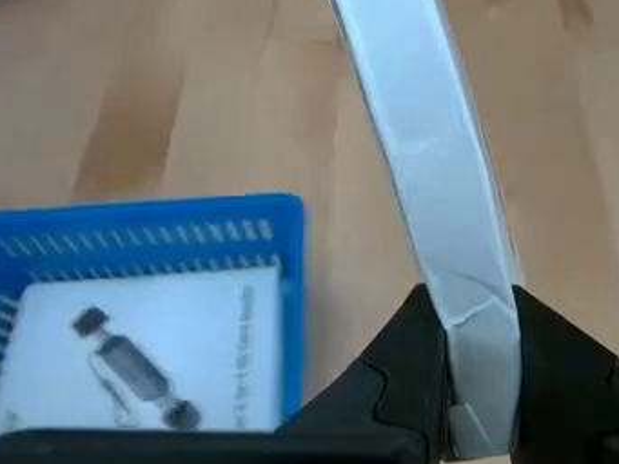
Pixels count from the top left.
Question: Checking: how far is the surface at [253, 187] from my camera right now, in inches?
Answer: 12.6 inches

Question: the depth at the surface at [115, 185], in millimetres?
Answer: 333 millimetres

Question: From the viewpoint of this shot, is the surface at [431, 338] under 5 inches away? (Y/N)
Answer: Y

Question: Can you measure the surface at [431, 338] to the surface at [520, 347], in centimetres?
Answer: 1.2 centimetres

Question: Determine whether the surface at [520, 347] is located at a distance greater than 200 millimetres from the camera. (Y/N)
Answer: N

